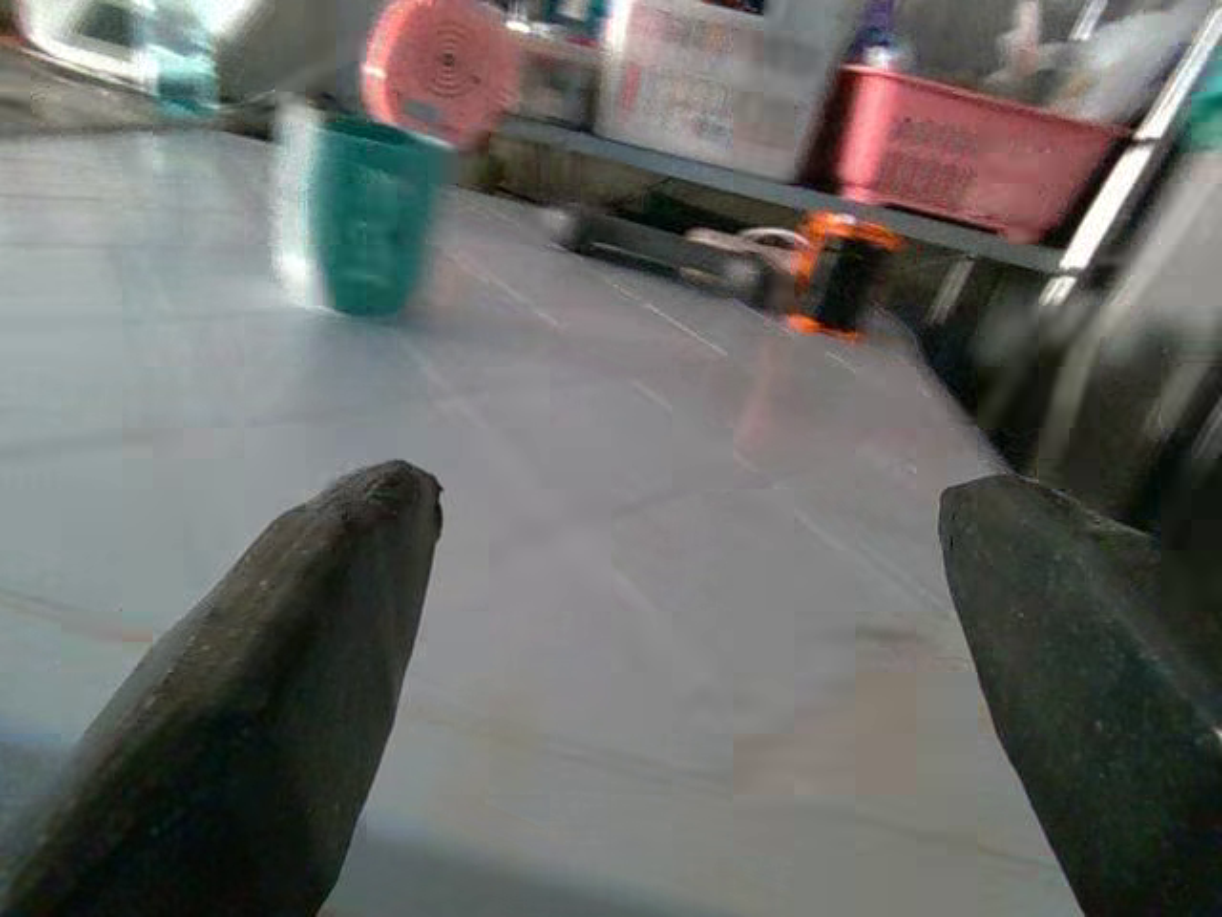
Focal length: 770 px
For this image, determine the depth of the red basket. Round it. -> It's 77cm away.
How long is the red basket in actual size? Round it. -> It comes to about 26cm.
